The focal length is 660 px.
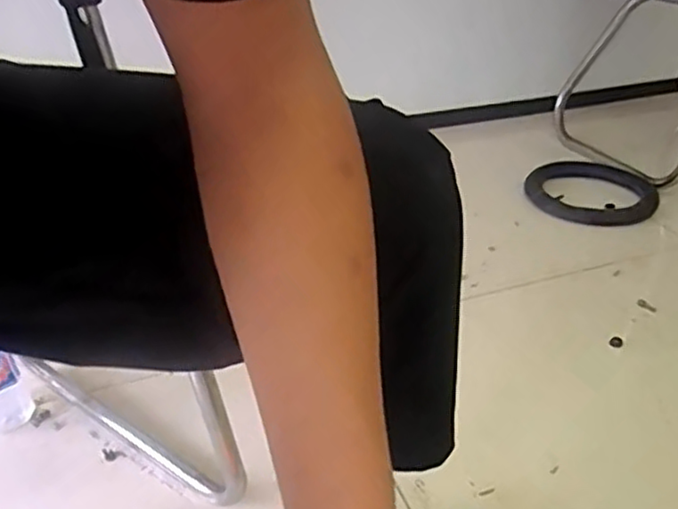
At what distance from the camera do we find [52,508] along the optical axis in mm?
919

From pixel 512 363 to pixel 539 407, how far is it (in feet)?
0.32

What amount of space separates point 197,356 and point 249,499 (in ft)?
1.50

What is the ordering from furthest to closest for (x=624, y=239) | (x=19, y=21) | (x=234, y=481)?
(x=624, y=239) > (x=234, y=481) > (x=19, y=21)

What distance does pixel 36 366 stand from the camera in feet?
3.22

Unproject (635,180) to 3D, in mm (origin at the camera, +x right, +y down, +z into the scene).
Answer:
(664, -166, 1450)

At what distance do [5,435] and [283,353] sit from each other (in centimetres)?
81.2

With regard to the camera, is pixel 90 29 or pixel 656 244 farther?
pixel 656 244

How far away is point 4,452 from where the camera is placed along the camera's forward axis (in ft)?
3.06

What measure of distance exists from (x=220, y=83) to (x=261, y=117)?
2.3cm

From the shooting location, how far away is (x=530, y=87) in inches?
64.06

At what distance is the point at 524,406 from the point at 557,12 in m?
0.97

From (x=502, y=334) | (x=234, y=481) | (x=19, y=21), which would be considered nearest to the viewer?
(x=19, y=21)

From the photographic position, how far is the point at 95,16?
0.52 meters

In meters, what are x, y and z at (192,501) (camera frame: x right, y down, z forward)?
(-0.175, 0.297, 0.799)

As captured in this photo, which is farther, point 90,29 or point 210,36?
point 90,29

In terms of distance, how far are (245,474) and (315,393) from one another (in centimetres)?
51.4

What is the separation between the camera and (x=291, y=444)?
280 mm

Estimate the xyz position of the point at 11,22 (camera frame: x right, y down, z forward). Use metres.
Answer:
(-0.235, -0.166, 0.513)

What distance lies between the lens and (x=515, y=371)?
1105 mm

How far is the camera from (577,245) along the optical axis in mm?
1289

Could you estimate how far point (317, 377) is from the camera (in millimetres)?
268

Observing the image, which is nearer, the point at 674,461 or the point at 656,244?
the point at 674,461
